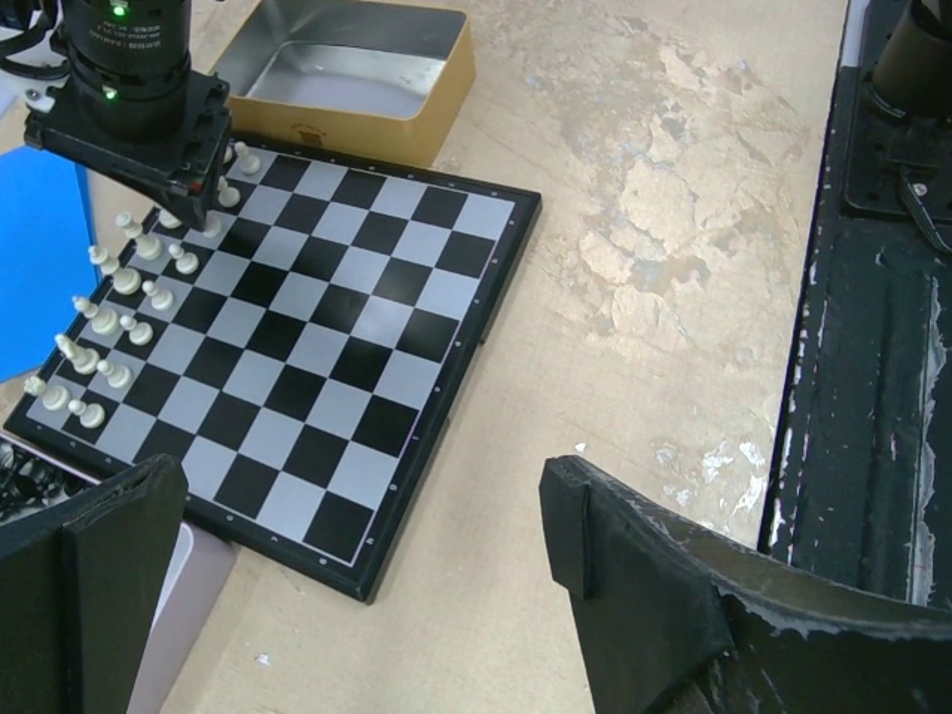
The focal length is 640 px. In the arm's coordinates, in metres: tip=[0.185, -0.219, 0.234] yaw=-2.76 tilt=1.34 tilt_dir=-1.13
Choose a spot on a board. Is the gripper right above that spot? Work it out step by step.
Board: at (299, 368)
Where the gripper would land: (481, 607)
Offset right in the image ≈ -0.105 m
Offset up in the image ≈ 0.142 m
Image right, in the arm's axes = (cos(yaw), sin(yaw)) = (cos(-2.76), sin(-2.76)) = (-0.928, -0.372)
Image up, in the arm's axes = (-sin(yaw), cos(yaw)) = (0.372, -0.928)
Move = offset right × image right + offset up × image up = -0.105 × (-0.928, -0.372) + 0.142 × (0.372, -0.928) = (0.150, -0.093) m
Target = tip + move = (0.185, -0.219) + (0.150, -0.093) = (0.335, -0.312) m
Length of the move = √(0.150² + (-0.093)²) = 0.176 m
Lined up (within 0.02 m)? 0.176 ≥ 0.02, so no
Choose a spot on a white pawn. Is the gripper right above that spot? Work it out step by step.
White pawn: at (137, 327)
Where the gripper would land: (481, 607)
Offset right in the image ≈ -0.223 m
Offset up in the image ≈ 0.183 m
Image right, in the arm's axes = (cos(yaw), sin(yaw)) = (cos(-2.76), sin(-2.76)) = (-0.928, -0.372)
Image up, in the arm's axes = (-sin(yaw), cos(yaw)) = (0.372, -0.928)
Move = offset right × image right + offset up × image up = -0.223 × (-0.928, -0.372) + 0.183 × (0.372, -0.928) = (0.275, -0.087) m
Target = tip + move = (0.185, -0.219) + (0.275, -0.087) = (0.460, -0.306) m
Length of the move = √(0.275² + (-0.087)²) = 0.288 m
Lined up (within 0.02 m)? 0.288 ≥ 0.02, so no
